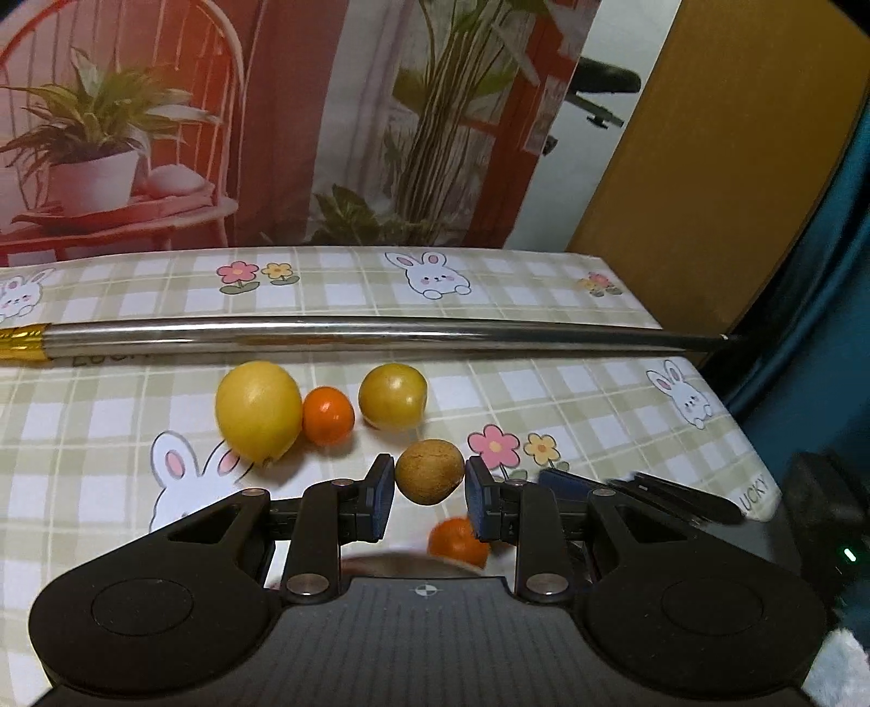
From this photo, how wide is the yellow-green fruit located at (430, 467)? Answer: A gripper closing on the yellow-green fruit located at (430, 467) needs an opening of about 24 millimetres.
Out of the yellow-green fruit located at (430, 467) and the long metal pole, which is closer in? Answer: Of the long metal pole and the yellow-green fruit located at (430, 467), the one nearer the lens is the yellow-green fruit.
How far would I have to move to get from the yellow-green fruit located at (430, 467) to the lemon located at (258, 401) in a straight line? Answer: Taking depth into account, the yellow-green fruit located at (430, 467) and the lemon located at (258, 401) are 123 millimetres apart.
